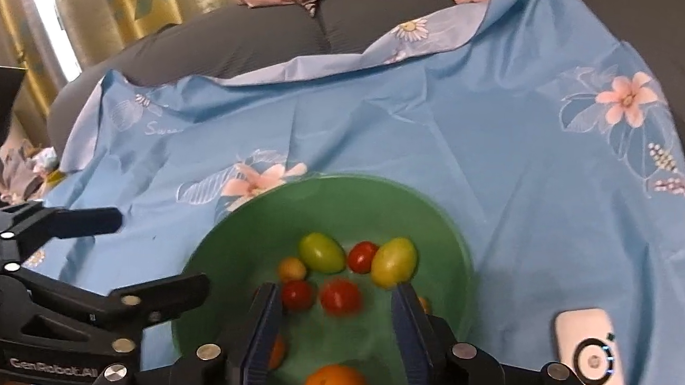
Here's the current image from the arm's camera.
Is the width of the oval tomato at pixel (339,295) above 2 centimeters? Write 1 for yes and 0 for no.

1

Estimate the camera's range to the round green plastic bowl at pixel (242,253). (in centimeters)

Approximately 27.4 centimeters.

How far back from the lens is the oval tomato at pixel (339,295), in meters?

0.249 meters.

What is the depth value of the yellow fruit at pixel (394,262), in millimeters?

251 millimeters.

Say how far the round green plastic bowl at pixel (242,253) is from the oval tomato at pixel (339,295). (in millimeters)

Best guess: 93 millimeters.

